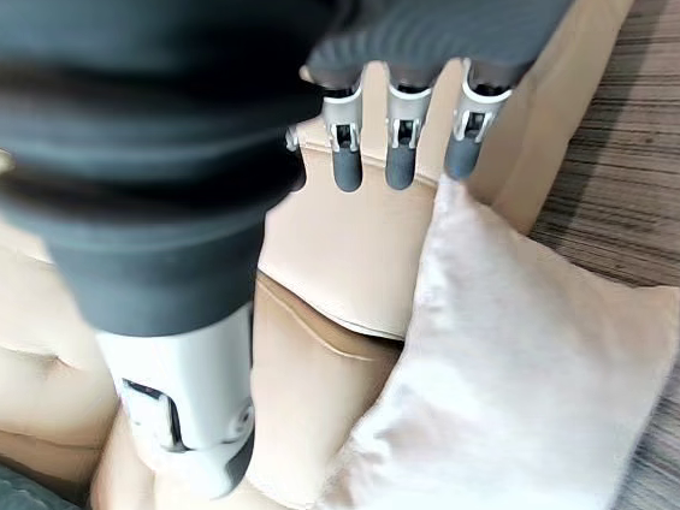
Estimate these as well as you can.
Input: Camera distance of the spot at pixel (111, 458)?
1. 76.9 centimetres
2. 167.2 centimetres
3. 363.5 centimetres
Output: 1.
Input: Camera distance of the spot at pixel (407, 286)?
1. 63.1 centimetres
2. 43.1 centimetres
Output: 2.
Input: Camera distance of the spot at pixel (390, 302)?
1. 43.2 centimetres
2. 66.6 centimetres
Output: 1.
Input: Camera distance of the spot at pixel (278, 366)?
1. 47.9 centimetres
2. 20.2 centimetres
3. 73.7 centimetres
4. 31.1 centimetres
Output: 1.
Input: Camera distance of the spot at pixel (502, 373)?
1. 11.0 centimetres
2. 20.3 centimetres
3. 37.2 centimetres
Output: 3.
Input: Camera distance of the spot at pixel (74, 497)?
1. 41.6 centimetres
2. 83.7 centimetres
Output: 2.
